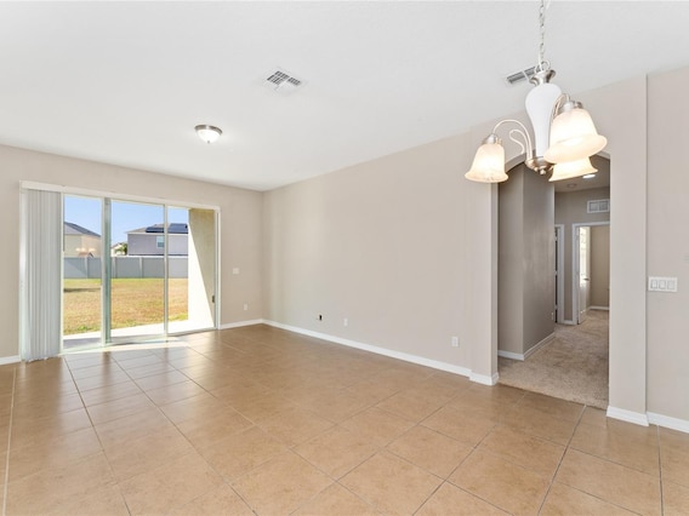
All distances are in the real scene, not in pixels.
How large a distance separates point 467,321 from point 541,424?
131cm

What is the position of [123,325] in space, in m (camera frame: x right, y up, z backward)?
(-3.89, -1.18, -5.46)

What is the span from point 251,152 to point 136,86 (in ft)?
5.93

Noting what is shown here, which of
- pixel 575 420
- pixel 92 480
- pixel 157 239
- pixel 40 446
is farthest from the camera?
pixel 157 239

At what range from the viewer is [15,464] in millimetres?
2148

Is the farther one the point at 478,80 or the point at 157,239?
the point at 157,239

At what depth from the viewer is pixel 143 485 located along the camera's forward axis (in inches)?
77.2

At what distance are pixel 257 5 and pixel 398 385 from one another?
3.62 metres

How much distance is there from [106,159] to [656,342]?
23.2ft

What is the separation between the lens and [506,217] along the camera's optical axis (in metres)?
4.77

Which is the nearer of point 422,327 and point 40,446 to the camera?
point 40,446

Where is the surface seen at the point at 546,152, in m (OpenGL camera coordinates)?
(0.93, 0.49, -1.46)

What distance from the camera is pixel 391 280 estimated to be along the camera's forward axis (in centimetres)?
470

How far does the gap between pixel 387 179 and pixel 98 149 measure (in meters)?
4.15

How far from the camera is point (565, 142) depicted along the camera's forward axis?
4.57 ft

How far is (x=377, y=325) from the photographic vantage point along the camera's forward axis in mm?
4872

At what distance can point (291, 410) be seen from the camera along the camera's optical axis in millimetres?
2984

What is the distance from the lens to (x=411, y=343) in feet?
14.5

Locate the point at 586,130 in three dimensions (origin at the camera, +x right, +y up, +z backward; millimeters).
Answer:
(1020, 539, -1339)

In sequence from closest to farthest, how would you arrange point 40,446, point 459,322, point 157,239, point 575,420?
point 40,446 → point 575,420 → point 459,322 → point 157,239

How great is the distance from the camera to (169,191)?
575cm

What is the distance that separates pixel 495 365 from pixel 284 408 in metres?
2.45

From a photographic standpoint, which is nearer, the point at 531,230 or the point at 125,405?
the point at 125,405
